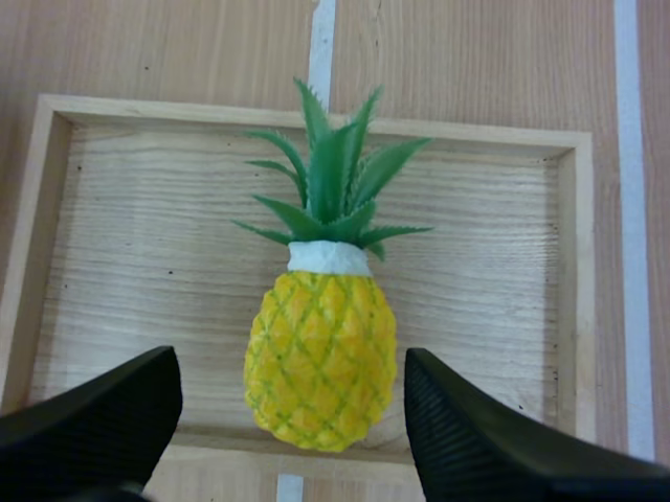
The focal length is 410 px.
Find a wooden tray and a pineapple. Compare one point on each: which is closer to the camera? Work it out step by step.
Wooden tray: pixel (131, 261), depth ≈ 19.5 cm
Pineapple: pixel (319, 361), depth ≈ 13.2 cm
Compare the depths: 13.2 < 19.5
Answer: pineapple
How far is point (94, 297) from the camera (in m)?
0.193
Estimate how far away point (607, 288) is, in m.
0.199
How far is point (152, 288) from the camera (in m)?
0.193
